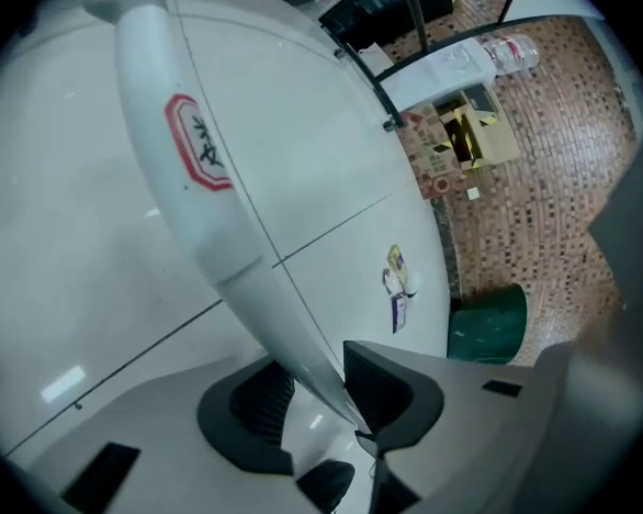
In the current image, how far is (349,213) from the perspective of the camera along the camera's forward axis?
11.84 inches

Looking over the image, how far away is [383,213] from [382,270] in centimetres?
15.9

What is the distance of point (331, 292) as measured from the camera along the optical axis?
0.782 ft

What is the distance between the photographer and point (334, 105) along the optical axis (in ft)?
1.149

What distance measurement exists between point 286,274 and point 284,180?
12.4cm

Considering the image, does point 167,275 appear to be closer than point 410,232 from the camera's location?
Yes

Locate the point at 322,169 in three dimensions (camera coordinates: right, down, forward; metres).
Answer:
(0.002, -0.150, 0.265)

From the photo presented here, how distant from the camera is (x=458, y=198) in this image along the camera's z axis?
1092 millimetres

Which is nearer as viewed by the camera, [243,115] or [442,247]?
[243,115]

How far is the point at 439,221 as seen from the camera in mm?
1252

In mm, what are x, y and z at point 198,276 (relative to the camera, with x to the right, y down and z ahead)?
(-108, 17, 124)

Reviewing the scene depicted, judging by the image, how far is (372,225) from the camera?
0.361 m

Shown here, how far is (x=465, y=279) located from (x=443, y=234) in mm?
521

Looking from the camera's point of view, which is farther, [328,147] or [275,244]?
[328,147]

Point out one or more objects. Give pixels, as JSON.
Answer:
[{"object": "handle", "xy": [191, 179]}, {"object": "cardboard box", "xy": [471, 135]}, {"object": "green bin", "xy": [493, 322]}, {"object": "bottle", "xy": [509, 53]}]

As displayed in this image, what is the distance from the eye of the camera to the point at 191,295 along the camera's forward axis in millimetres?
117

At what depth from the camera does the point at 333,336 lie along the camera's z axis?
0.228m

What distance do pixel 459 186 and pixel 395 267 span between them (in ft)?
2.906
